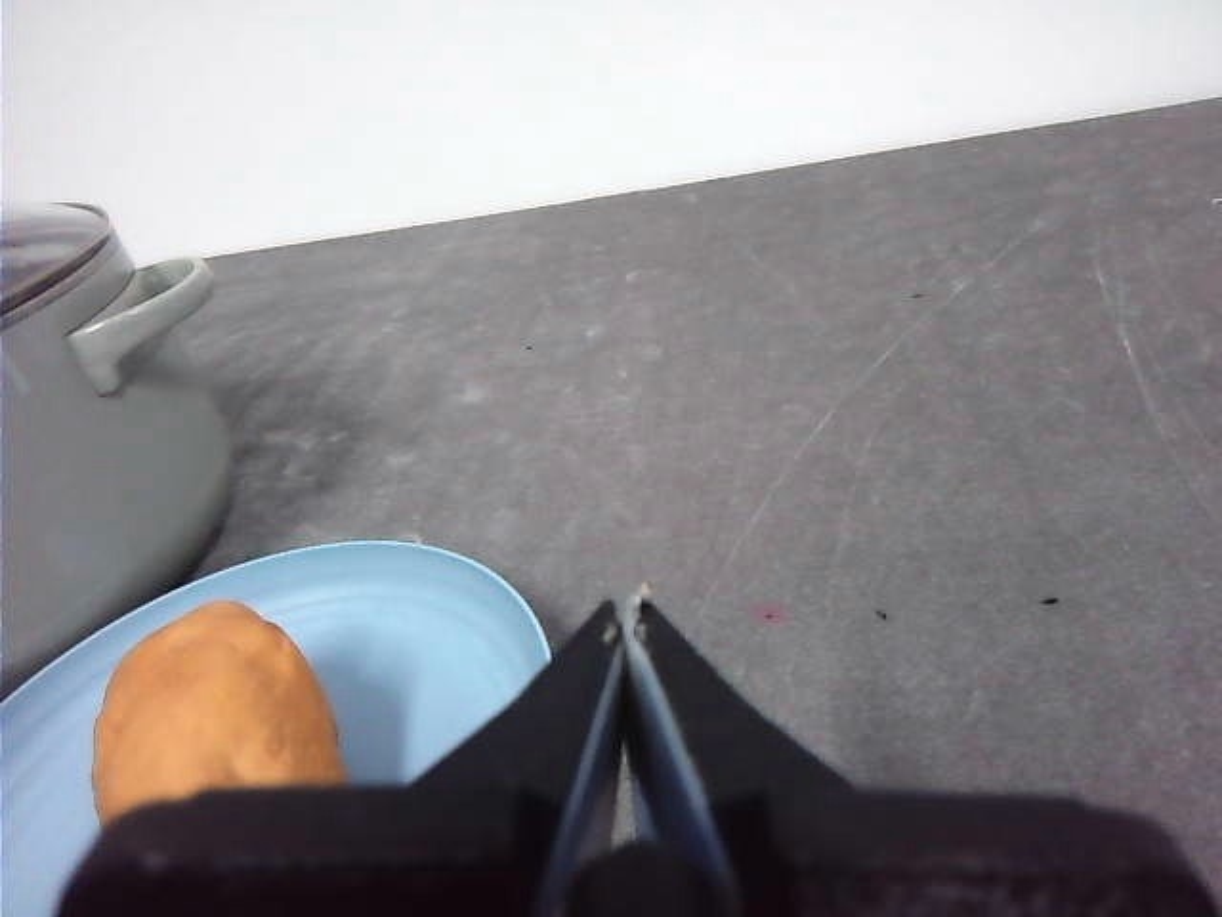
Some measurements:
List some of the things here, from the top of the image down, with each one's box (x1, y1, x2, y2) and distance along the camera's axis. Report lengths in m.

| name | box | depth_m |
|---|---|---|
| gray pot | [0, 204, 229, 693] | 0.319 |
| light blue plate | [0, 543, 550, 917] | 0.308 |
| orange bread roll | [94, 602, 346, 823] | 0.227 |

